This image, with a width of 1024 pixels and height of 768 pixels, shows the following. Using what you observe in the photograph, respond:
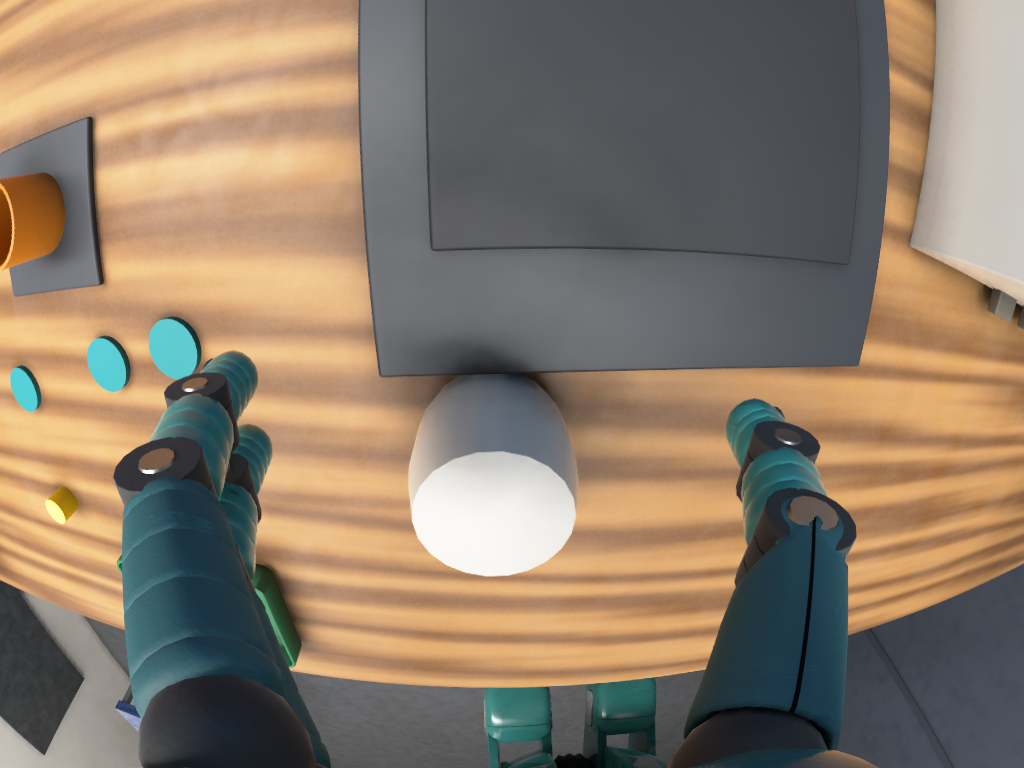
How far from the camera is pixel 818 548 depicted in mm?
67

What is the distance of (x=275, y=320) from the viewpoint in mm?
226

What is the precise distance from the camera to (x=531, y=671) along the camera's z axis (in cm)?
35.4

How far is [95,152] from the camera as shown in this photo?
0.177 metres

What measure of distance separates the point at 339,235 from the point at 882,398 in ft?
1.139

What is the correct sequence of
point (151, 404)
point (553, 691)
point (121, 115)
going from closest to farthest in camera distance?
point (121, 115) → point (151, 404) → point (553, 691)

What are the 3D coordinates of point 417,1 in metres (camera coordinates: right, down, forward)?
(-0.040, -0.161, 0.156)

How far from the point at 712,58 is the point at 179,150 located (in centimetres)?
25.7

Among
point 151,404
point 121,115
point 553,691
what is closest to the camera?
point 121,115

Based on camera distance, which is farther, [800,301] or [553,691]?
[553,691]

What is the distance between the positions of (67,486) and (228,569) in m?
0.391

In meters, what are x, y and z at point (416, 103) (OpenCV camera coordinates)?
(-0.040, -0.117, 0.175)

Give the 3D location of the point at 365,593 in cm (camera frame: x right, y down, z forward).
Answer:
(-10.3, 14.7, 30.7)

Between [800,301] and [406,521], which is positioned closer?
[800,301]

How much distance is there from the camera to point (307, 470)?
0.263 m

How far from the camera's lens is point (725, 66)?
0.539 ft

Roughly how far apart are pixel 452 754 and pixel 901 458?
2.511 metres

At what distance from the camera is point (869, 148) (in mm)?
183

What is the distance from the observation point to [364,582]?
0.991ft

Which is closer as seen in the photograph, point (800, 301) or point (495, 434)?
point (495, 434)

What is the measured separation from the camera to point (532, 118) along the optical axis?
0.174 metres

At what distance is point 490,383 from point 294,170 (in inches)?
5.44

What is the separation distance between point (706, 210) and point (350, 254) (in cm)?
16.4
